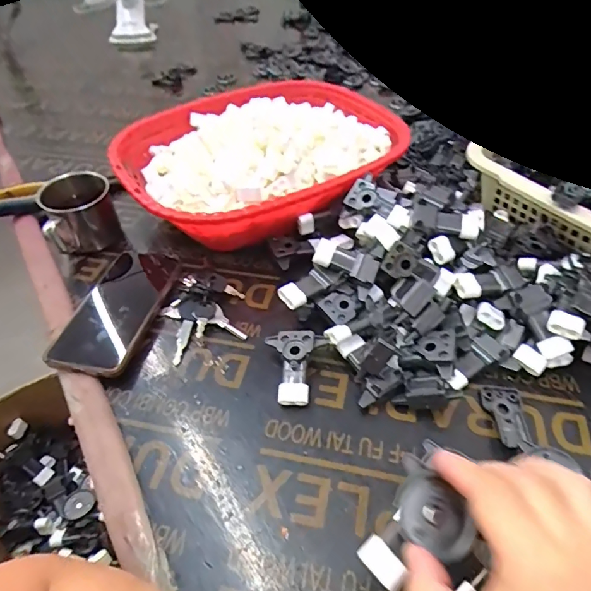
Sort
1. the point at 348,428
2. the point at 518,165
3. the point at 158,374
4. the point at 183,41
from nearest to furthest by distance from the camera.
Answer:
the point at 348,428, the point at 158,374, the point at 518,165, the point at 183,41

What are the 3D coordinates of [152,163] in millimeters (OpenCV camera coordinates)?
(-183, -170, 565)

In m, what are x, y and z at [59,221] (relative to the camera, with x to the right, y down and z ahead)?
(-0.259, -0.081, 0.485)

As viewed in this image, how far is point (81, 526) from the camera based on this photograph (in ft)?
1.960

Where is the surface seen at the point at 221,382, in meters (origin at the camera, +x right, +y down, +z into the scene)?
(-0.068, 0.080, 0.408)

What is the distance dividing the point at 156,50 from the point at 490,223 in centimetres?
101.5

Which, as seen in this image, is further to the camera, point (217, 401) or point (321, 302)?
point (321, 302)

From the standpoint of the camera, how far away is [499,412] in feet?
1.234

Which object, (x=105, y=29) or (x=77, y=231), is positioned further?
(x=105, y=29)

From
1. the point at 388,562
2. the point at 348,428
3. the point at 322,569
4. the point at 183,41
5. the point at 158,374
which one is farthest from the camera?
the point at 183,41

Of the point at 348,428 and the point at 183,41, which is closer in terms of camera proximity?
the point at 348,428

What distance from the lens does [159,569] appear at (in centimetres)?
30.4

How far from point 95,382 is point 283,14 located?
1.122 meters

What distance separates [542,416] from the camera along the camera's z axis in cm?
37.8

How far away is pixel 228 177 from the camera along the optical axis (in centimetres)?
48.1

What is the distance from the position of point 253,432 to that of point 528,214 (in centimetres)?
35.3

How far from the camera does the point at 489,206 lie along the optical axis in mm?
499

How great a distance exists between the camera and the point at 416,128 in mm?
720

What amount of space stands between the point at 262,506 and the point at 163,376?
0.153 meters

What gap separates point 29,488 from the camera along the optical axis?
0.616 m

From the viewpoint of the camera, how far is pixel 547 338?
38.4 cm

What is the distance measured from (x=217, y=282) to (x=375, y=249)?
0.169 m

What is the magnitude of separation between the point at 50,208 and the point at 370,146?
389mm
